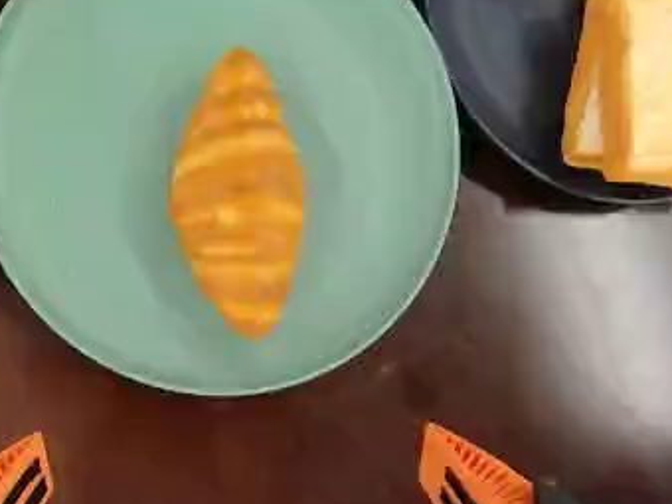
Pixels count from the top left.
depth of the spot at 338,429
It's about 27 cm away.

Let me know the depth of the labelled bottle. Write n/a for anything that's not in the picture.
n/a

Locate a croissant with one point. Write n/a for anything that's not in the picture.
240,196

